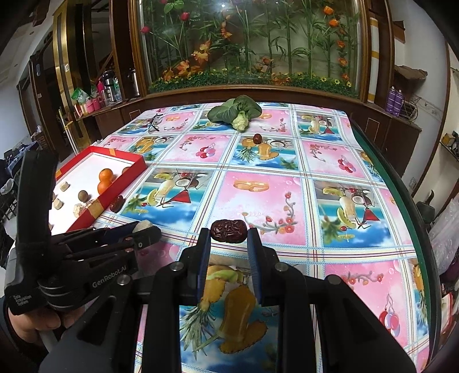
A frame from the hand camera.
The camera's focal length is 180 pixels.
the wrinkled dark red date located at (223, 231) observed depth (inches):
4.3
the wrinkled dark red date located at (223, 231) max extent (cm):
2.4
